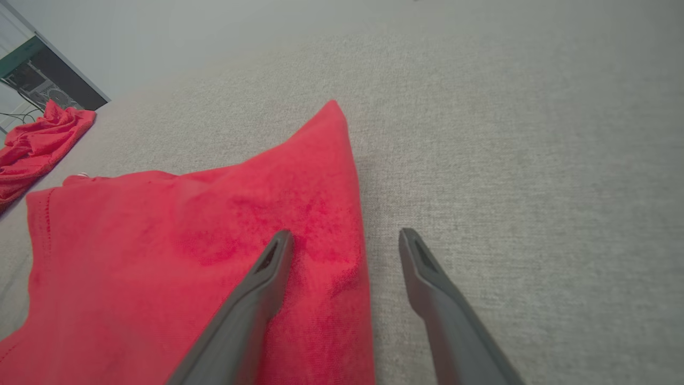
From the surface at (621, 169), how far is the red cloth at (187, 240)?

7.4in

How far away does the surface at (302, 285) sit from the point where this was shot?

3.9in

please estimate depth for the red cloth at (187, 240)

4.9in

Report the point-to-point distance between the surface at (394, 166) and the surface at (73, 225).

7.2in

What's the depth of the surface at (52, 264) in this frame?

5.6in

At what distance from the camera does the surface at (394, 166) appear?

5.3in

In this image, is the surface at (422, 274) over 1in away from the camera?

yes

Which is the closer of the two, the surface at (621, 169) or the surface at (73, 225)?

the surface at (621, 169)

